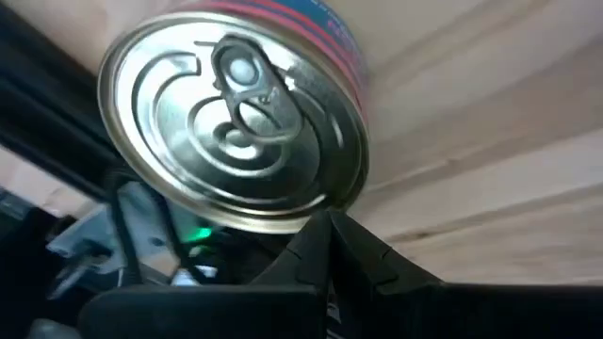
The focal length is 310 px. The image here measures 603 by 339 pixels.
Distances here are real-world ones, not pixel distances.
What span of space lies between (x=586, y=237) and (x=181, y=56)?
201 millimetres

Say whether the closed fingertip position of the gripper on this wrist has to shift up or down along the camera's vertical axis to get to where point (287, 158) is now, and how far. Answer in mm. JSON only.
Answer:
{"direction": "up", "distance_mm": 24}

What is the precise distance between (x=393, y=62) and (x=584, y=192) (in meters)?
0.104

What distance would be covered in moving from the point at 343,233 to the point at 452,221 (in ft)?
0.358

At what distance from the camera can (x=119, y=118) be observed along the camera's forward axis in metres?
0.111

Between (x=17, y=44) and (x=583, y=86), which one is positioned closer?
(x=583, y=86)

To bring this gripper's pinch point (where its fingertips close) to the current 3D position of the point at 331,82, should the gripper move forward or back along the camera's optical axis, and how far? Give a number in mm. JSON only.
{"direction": "back", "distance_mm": 18}

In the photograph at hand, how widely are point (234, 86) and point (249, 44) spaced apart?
1.6 cm

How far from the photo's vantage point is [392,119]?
125 millimetres

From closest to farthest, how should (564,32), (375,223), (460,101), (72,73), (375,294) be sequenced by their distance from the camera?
(375,294)
(564,32)
(460,101)
(72,73)
(375,223)

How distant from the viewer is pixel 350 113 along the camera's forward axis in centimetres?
9.9

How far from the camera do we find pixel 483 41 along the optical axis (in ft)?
0.313

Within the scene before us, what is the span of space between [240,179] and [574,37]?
118mm

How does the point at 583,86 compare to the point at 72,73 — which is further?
the point at 72,73

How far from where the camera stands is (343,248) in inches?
3.09

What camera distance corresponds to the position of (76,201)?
0.219 meters

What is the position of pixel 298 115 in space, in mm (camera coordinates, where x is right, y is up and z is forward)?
(-2, 19, 104)

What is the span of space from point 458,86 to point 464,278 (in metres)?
0.155

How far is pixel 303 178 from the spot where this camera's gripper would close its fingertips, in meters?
0.022

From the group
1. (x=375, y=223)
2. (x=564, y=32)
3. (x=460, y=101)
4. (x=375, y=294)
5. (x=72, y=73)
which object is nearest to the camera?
(x=375, y=294)

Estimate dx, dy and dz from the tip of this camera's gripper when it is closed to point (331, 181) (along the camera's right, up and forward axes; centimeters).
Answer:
(0.1, 1.6, 1.0)

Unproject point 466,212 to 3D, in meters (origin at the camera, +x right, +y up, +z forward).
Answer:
(0.085, -0.021, 0.157)

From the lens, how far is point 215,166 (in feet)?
0.399

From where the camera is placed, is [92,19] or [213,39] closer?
[213,39]

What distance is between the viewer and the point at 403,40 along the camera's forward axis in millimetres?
101

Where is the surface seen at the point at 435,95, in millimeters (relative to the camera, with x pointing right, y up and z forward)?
(49, 28, 113)

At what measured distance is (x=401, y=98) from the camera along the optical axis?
117 millimetres
